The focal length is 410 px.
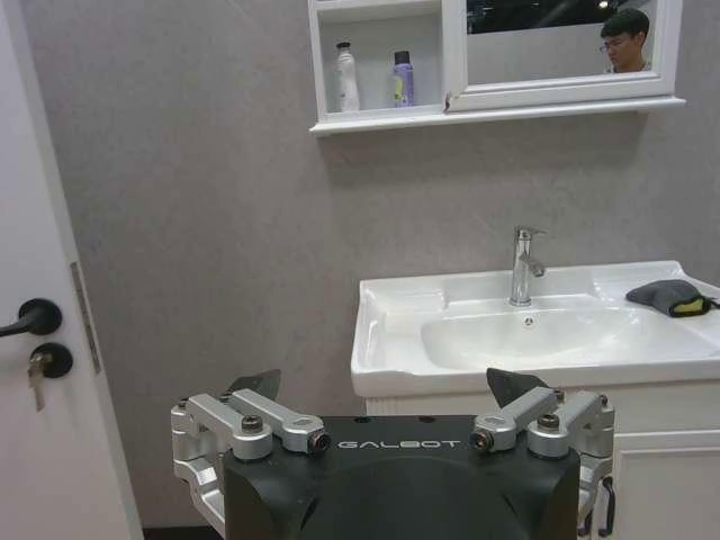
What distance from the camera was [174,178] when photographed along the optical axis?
1000 mm

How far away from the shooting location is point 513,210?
99.3 centimetres

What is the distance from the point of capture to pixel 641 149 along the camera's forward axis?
946mm

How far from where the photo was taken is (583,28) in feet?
2.745

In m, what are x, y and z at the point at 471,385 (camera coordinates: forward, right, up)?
(0.649, 0.192, -0.192)

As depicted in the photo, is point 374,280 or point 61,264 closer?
point 61,264

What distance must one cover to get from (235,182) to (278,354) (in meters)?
0.472

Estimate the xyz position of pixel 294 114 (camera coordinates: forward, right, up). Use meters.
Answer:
(0.951, -0.137, 0.358)

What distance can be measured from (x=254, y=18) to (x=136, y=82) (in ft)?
1.040

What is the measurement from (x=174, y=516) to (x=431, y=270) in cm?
112.5

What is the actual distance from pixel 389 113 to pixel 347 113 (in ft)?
0.307

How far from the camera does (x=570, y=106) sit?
0.835 m

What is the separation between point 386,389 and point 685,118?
36.65 inches

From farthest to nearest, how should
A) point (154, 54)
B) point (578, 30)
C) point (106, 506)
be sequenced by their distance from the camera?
point (154, 54) > point (578, 30) > point (106, 506)

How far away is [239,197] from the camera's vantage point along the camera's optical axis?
1.007 metres

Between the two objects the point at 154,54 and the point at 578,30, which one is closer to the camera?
the point at 578,30

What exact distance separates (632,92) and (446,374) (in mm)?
704

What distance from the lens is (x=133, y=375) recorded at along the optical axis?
1140mm

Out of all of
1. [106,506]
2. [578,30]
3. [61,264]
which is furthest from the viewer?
[578,30]

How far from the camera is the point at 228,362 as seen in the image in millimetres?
1123

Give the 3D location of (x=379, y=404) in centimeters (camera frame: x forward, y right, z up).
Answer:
(69.0, 4.6, -23.6)

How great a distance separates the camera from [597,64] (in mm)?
854
